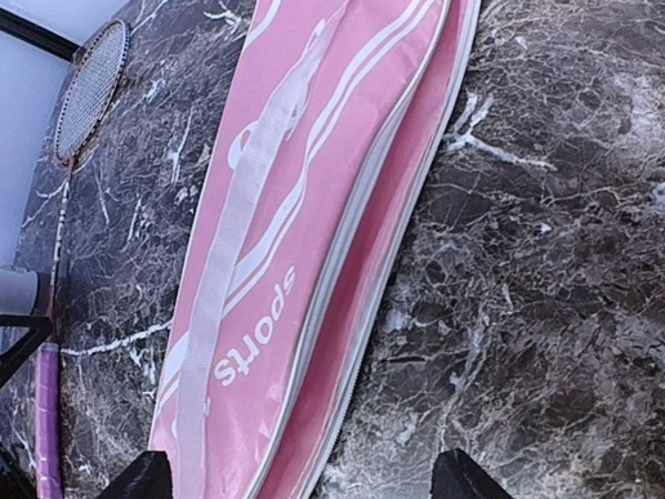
<question>Is it more than 99 mm from the camera to the spot at <333, 90>?
a) No b) Yes</question>
<answer>b</answer>
<question>Check whether the distance from the camera to the spot at <402, 302> exceeds 500 mm.
a) Yes b) No</question>
<answer>b</answer>
<question>Along the viewing direction, how far away is the spot at <370, 324>?
a) 194 mm b) 131 mm</question>
<answer>a</answer>
<question>What's the camera's distance to the spot at <353, 120>?
a) 58 mm b) 198 mm c) 367 mm d) 107 mm</question>
<answer>b</answer>
<question>is the spot at <262, 430> more distant from the lens than the spot at <114, 360>
a) Yes b) No</question>
<answer>b</answer>
